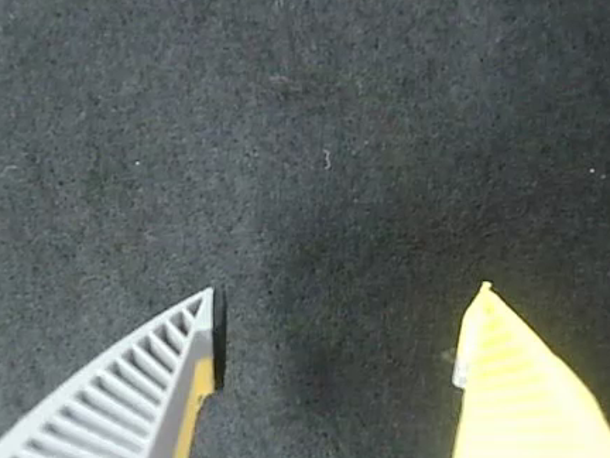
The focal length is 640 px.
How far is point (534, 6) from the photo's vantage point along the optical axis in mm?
151

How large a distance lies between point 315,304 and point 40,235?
0.071 meters

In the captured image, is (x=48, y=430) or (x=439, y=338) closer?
(x=48, y=430)

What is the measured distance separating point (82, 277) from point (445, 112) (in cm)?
9.6

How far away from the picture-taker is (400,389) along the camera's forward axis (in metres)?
0.151

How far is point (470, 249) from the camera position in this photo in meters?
0.151

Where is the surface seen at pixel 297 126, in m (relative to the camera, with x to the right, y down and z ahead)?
(-0.002, -0.025, 0.154)

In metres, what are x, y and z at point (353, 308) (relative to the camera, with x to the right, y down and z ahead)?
(0.011, 0.019, 0.152)

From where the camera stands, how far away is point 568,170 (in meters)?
0.150

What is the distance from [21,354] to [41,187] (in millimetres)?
42

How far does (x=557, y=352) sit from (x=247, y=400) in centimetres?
7.1

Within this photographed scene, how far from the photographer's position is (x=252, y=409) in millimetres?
153

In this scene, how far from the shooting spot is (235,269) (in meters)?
0.154

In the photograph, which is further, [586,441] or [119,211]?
[119,211]

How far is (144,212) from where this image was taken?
0.155 meters

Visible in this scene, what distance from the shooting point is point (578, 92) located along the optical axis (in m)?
0.151

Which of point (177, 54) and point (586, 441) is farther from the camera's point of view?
point (177, 54)

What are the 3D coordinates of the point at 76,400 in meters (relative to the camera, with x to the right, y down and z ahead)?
(-0.033, 0.025, 0.093)

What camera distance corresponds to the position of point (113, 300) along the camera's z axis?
0.155m

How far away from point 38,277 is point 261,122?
2.66 inches

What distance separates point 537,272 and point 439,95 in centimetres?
4.6
